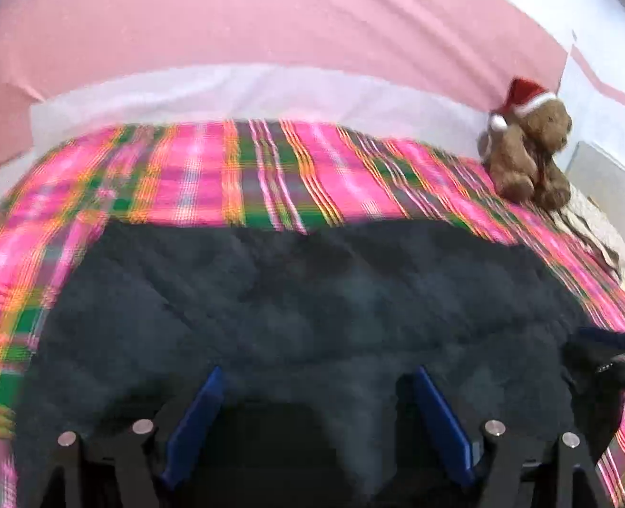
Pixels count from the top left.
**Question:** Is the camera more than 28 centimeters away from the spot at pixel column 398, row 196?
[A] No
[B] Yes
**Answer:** B

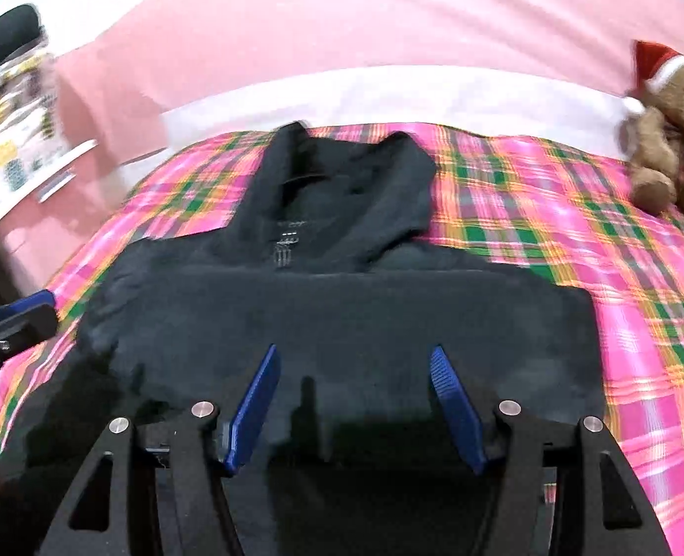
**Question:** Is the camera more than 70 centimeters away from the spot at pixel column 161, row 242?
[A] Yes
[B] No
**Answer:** B

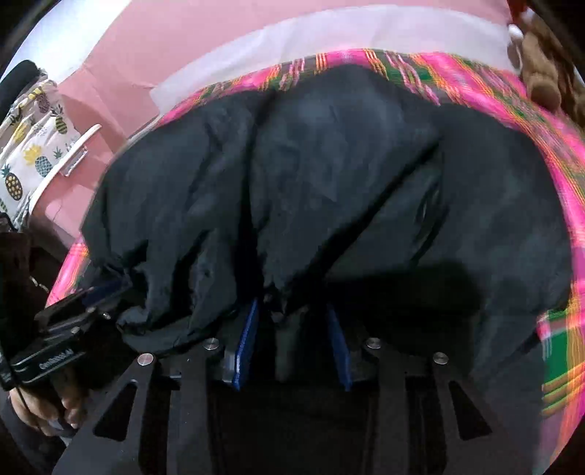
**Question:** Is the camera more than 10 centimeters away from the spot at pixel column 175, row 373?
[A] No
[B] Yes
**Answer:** A

